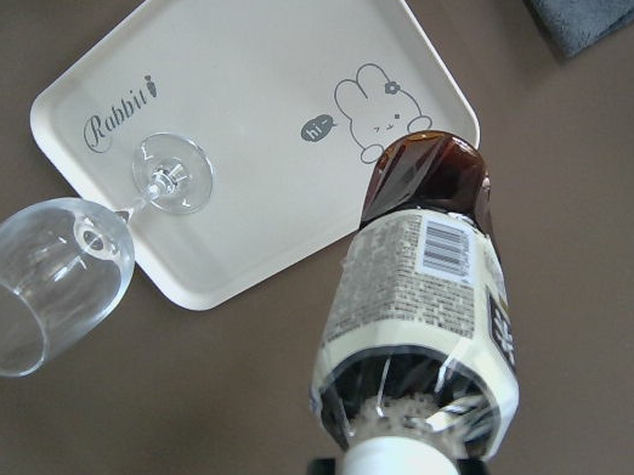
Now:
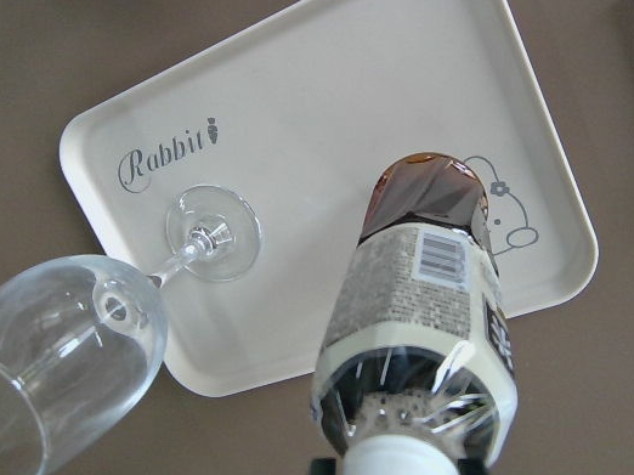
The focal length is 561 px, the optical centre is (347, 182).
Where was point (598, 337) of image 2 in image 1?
[499, 195]
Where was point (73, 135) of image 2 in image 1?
[40, 113]
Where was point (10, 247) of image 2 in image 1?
hidden
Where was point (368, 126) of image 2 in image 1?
[275, 56]
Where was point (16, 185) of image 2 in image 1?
[5, 166]
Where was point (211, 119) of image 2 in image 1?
[148, 77]
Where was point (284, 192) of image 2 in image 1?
[222, 126]
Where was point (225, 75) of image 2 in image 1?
[148, 37]
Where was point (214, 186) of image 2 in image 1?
[164, 133]
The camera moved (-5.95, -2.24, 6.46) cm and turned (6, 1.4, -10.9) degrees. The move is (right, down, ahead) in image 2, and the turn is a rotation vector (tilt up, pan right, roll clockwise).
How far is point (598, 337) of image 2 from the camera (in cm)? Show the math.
In image 1: (499, 195)
Lens distortion: small
Without the rotation = (499, 195) rotated by (-6, -1.4, 10.9) degrees = (475, 281)
Disparity in x = 475 − 598 = -123 px
Pixels from centre = 475 − 347 = 128 px
Depth = (focal length × move right − pixels from centre × move ahead) / disparity = (561 × (-5.95) − 128 × 6.46) / (-123) = (-3337.95 − 826.88) / (-123) = -4164.83 / (-123) = 33.9 cm
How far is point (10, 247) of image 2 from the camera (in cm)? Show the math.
In image 1: hidden, so can't triangulate
Depth ≈ 42.6 cm
